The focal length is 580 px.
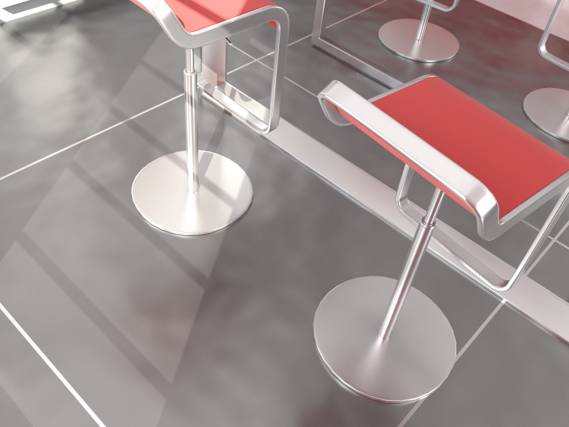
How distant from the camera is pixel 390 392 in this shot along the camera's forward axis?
5.13ft

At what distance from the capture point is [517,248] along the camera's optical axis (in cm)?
200

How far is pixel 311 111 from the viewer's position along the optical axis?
2.45 meters

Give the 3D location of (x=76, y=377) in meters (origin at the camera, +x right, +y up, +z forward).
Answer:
(-0.54, -0.43, 1.52)

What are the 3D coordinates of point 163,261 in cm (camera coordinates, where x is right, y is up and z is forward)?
(-38, -15, 181)

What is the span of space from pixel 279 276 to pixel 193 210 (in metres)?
0.39

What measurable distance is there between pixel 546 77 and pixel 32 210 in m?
2.40

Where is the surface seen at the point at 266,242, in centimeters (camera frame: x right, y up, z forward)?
(-6, -10, 191)

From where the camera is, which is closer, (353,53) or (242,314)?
(242,314)

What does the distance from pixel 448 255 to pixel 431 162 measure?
105 centimetres

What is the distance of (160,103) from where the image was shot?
238cm

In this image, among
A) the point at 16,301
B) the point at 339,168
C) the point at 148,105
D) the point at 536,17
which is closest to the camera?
the point at 16,301

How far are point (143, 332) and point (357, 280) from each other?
665 millimetres

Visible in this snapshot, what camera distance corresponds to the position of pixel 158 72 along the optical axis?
8.32ft

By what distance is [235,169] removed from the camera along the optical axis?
2.13m

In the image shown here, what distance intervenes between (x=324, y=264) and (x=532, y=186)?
0.88 meters

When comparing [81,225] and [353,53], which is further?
[353,53]

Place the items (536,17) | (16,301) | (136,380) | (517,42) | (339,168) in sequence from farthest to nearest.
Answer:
1. (536,17)
2. (517,42)
3. (339,168)
4. (16,301)
5. (136,380)

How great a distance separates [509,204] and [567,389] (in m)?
0.87

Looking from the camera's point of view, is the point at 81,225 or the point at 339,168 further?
the point at 339,168

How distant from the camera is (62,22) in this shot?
275 centimetres

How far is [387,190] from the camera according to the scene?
2.07 m

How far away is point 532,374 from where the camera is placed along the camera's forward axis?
5.43ft
